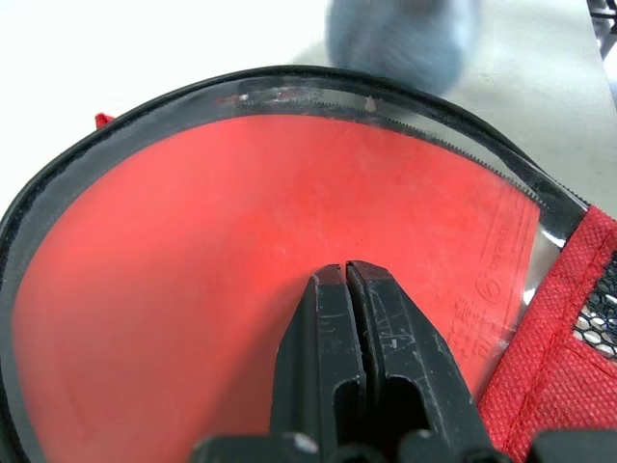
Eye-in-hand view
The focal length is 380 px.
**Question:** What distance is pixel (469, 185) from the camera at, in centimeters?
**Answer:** 13 cm

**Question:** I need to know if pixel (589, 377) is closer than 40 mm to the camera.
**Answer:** No

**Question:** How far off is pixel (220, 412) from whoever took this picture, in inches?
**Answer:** 3 in

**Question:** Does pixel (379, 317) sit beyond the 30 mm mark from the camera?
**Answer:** Yes

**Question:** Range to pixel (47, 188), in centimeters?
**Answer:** 11 cm

